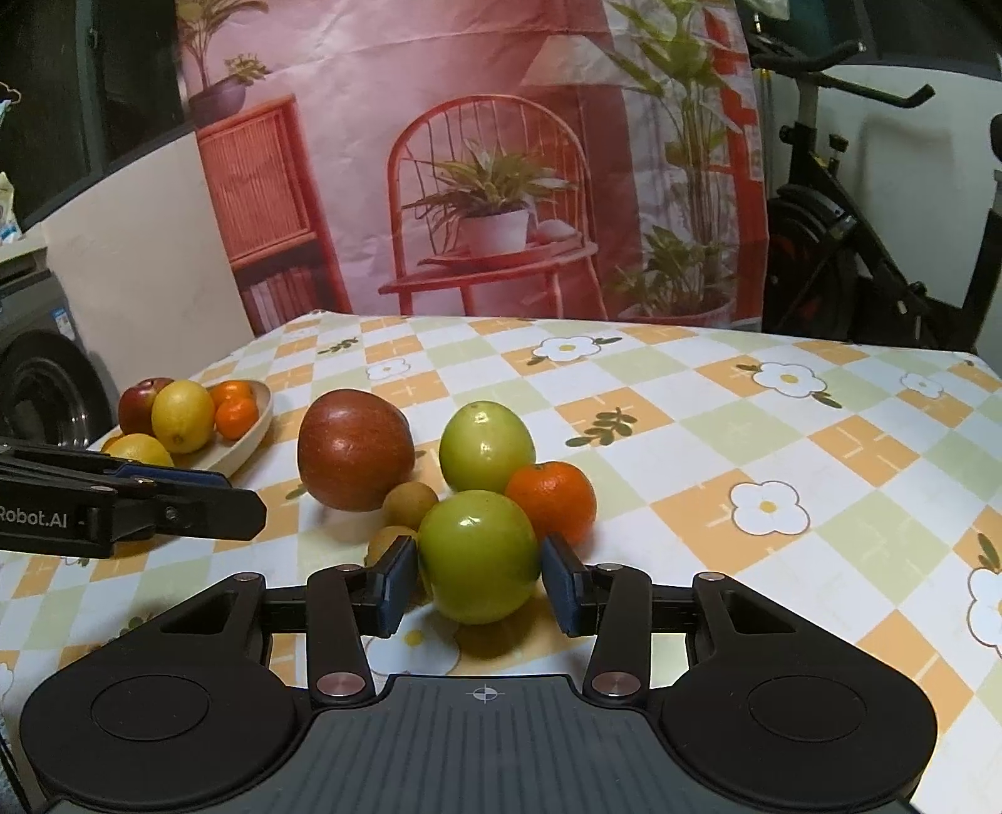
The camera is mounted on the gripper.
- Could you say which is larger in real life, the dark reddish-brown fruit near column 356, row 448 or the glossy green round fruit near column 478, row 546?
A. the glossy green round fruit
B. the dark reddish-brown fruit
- B. the dark reddish-brown fruit
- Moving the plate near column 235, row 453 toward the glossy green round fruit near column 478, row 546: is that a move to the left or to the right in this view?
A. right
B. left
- A. right
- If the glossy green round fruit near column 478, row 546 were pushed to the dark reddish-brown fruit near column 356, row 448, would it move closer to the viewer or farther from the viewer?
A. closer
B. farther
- B. farther
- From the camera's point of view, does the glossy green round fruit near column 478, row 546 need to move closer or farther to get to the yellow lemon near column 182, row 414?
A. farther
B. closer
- A. farther
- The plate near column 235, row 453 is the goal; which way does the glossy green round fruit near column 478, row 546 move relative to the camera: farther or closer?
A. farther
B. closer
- A. farther
